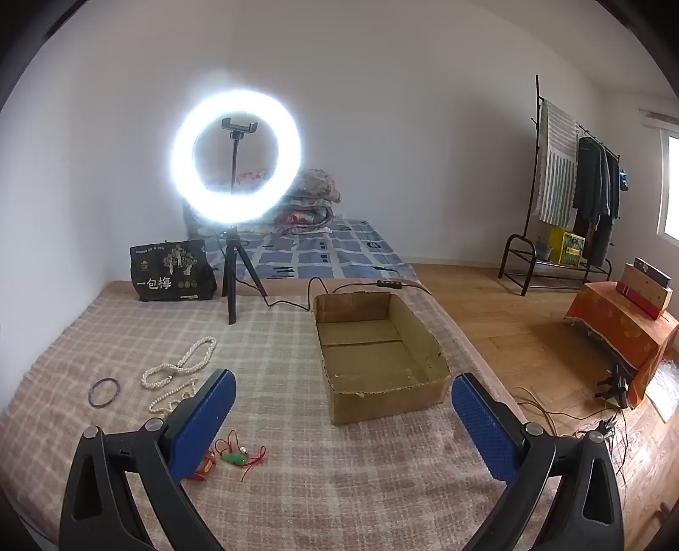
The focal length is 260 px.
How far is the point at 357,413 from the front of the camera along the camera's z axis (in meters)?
0.30

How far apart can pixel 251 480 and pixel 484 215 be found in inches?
84.64

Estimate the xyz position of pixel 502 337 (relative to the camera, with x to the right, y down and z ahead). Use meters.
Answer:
(0.772, 0.205, 1.075)

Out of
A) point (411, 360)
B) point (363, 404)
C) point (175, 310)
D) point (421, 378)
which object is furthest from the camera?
point (175, 310)

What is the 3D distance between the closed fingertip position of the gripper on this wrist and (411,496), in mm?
219

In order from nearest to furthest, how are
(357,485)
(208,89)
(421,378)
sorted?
(357,485)
(421,378)
(208,89)

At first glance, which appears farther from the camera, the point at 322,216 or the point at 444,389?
the point at 322,216

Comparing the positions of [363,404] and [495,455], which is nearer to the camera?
[495,455]

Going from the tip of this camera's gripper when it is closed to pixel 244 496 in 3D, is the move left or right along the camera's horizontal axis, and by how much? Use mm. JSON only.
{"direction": "left", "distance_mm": 107}

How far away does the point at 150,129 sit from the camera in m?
0.65

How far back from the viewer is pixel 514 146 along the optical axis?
1505 mm

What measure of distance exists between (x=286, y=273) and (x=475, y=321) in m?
0.96

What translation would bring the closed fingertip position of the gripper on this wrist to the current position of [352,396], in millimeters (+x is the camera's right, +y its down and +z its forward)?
(11, 80, 155)

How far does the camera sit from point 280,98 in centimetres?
131.2

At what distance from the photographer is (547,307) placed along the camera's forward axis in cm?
136.8

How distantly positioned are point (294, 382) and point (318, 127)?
1609 mm

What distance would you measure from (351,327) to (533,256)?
62.43 inches

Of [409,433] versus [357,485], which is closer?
[357,485]

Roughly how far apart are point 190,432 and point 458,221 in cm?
205.9

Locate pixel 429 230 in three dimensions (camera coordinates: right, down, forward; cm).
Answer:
(64.6, -47.7, 182.2)

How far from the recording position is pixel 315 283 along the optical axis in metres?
0.71

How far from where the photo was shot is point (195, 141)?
393 mm

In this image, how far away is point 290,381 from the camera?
14.92 inches

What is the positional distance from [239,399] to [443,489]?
0.29 m

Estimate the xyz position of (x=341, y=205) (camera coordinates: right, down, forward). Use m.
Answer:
(0.000, -0.600, 1.693)

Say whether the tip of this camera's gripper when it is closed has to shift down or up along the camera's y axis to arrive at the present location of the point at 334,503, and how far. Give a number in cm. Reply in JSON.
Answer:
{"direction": "down", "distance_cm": 18.5}

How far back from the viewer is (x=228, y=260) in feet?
1.69
